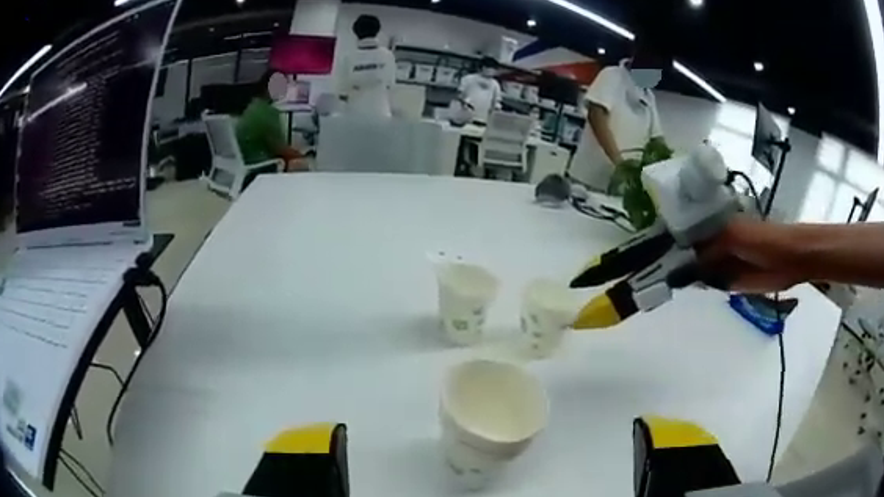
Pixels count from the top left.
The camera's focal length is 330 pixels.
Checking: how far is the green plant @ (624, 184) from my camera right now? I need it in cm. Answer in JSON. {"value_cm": 84.7}
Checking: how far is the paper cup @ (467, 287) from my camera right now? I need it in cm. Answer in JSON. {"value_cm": 39.6}
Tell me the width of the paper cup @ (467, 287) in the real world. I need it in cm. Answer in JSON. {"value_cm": 6.2}
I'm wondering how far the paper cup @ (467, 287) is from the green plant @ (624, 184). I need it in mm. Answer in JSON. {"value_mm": 662}
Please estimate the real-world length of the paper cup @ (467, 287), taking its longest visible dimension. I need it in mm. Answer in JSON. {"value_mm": 102}
